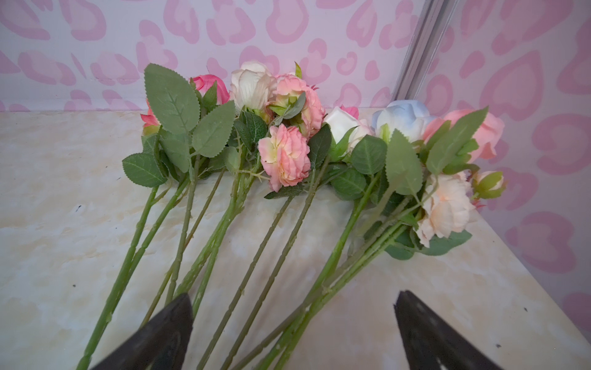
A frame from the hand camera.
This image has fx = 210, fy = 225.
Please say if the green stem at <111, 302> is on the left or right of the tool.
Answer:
Left
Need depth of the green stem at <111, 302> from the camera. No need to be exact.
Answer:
~6 inches
